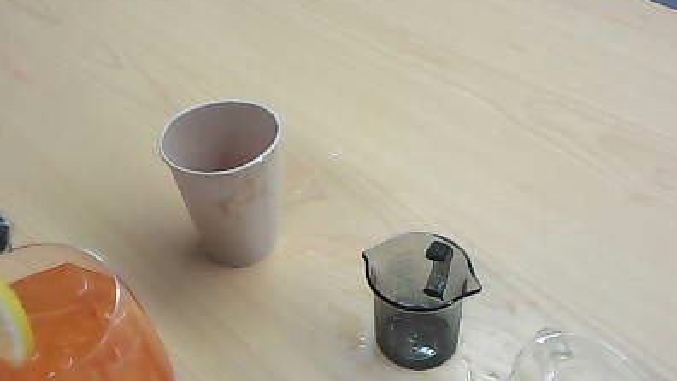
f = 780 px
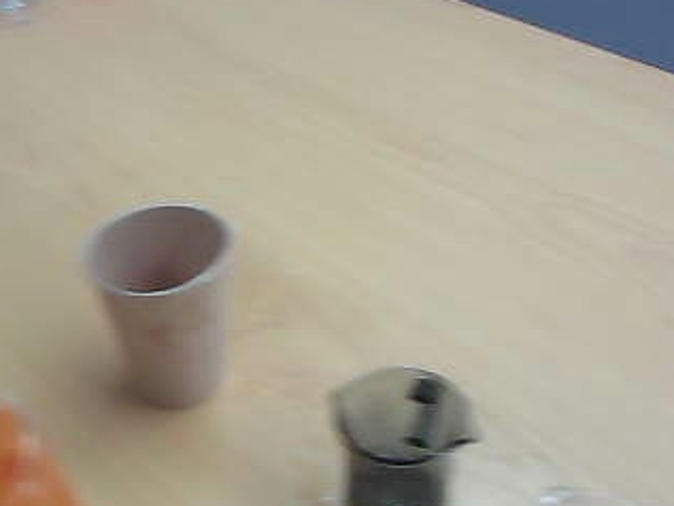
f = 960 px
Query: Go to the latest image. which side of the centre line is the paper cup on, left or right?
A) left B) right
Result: A
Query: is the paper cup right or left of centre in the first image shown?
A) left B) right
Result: A
